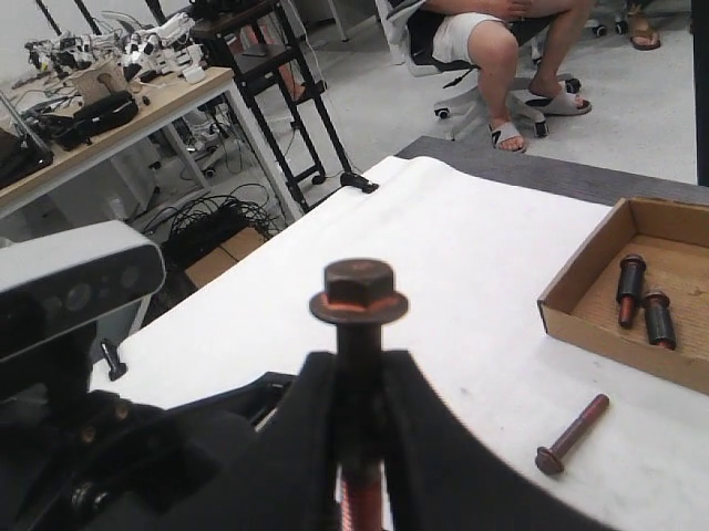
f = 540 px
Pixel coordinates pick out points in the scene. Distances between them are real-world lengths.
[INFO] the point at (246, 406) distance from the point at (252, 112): 190 cm.
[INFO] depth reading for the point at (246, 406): 22 cm.
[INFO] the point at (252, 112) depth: 201 cm.
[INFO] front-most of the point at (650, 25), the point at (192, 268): The point at (192, 268).
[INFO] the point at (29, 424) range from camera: 19 cm.
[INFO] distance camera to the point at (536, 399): 42 cm.
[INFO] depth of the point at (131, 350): 68 cm.
